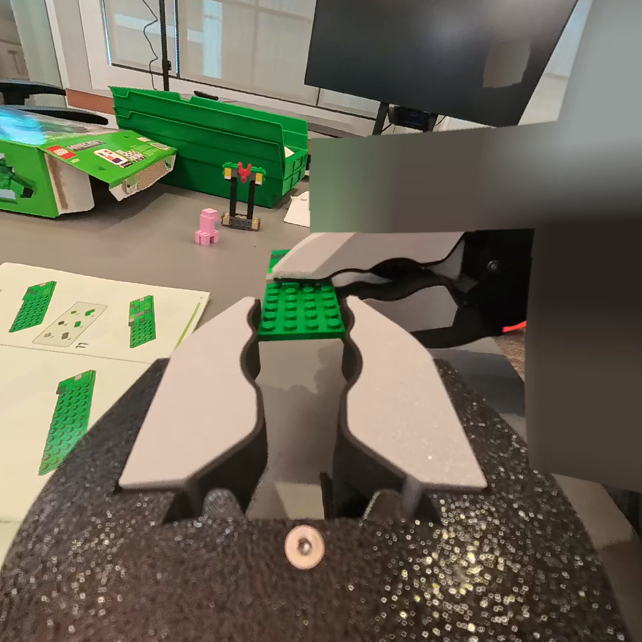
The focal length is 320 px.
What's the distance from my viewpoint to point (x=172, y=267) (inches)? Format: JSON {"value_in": 12.9}
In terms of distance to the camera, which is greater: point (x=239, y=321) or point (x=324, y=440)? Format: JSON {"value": "point (x=324, y=440)"}
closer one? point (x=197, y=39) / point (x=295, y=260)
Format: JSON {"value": "point (x=295, y=260)"}
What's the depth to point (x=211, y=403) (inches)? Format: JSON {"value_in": 3.0}
